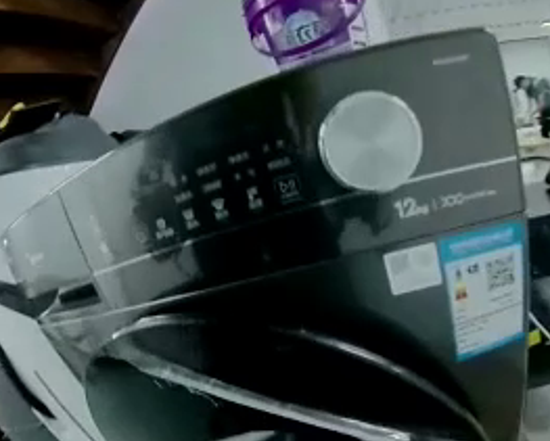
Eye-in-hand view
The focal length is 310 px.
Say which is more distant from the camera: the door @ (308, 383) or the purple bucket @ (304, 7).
the purple bucket
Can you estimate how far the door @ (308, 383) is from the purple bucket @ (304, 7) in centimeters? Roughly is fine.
41 centimetres
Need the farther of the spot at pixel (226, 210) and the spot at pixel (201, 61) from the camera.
the spot at pixel (201, 61)
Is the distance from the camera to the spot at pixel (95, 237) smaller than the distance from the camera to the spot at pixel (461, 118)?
no
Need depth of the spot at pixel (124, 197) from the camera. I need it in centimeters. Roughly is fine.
26 centimetres
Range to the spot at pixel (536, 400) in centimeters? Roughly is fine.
79 centimetres
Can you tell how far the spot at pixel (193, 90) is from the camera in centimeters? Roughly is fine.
176 centimetres
